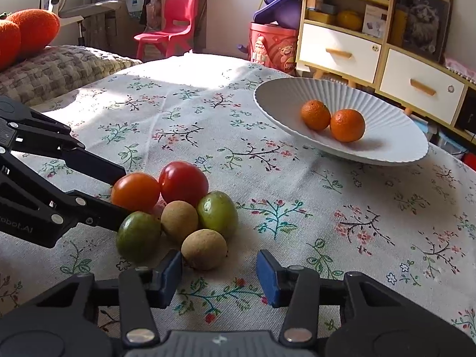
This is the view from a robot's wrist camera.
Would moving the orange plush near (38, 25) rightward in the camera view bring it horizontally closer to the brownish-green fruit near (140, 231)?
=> yes
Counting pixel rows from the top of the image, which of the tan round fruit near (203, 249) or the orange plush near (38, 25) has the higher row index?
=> the tan round fruit
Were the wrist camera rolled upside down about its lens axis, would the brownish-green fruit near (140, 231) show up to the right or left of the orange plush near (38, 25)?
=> left
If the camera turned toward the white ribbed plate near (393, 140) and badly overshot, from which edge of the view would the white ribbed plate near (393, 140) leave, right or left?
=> left
